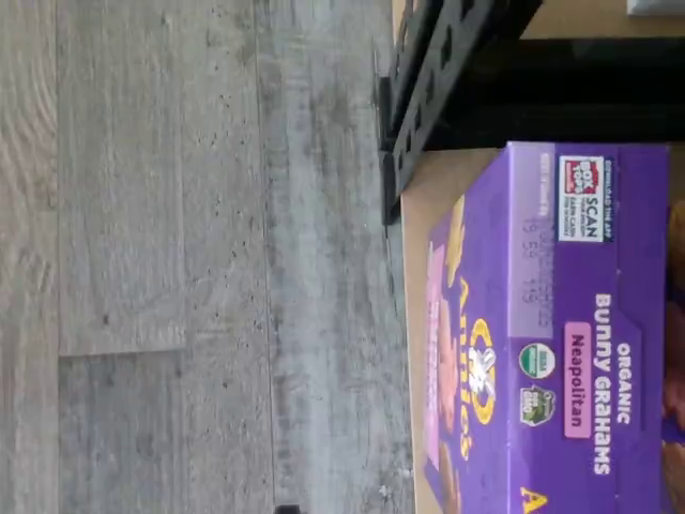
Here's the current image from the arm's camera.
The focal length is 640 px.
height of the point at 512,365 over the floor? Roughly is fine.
27 cm
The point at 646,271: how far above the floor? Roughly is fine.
28 cm
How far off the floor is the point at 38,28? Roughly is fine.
0 cm
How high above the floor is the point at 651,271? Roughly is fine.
28 cm
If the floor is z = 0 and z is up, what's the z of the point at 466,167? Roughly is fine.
7 cm
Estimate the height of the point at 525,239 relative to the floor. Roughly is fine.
27 cm
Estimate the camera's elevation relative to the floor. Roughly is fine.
45 cm
